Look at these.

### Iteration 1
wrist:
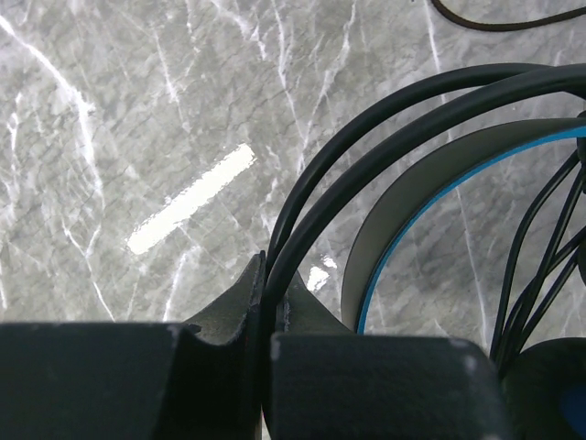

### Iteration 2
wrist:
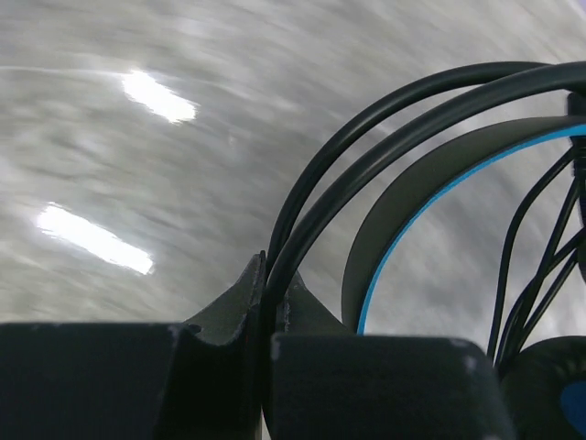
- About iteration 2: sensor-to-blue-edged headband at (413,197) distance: 0.114 m
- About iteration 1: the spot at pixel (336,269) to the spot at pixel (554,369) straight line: 0.147 m
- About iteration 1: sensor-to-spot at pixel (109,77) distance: 0.252 m
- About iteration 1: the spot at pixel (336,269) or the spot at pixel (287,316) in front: the spot at pixel (287,316)
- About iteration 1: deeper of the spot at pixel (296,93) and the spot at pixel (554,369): the spot at pixel (296,93)
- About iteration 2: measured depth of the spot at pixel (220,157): 0.220 m
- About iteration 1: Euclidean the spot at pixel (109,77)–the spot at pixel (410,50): 0.213 m
